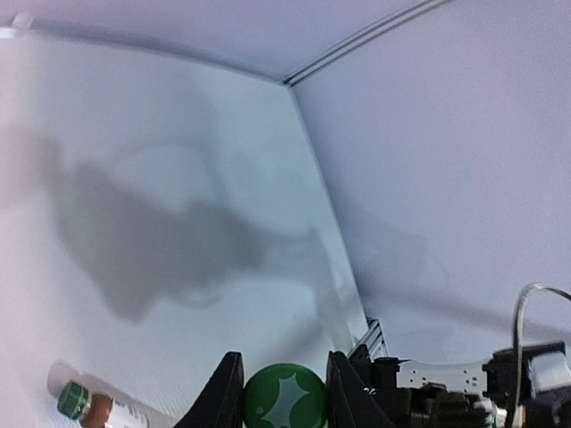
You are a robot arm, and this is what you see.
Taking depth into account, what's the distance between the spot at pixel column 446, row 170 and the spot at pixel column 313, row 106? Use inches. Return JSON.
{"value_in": 15.8}
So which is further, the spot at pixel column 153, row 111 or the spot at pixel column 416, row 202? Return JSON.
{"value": "spot at pixel column 416, row 202"}
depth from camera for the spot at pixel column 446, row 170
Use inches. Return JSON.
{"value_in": 25.2}
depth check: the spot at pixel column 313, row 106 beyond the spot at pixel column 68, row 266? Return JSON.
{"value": true}
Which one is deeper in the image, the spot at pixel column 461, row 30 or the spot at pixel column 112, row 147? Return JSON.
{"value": "spot at pixel column 461, row 30"}
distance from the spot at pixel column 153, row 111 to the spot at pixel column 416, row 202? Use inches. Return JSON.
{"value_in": 23.9}
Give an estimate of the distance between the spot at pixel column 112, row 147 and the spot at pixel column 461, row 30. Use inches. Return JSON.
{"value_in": 30.3}
